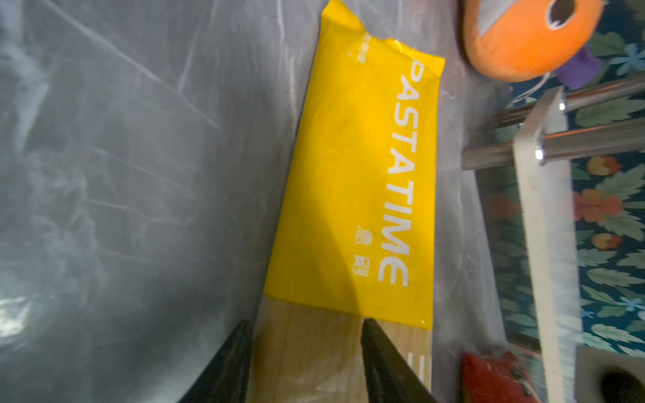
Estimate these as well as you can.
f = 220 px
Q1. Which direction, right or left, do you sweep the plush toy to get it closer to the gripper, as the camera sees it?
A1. left

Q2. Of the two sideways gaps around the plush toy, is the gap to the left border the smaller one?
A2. no

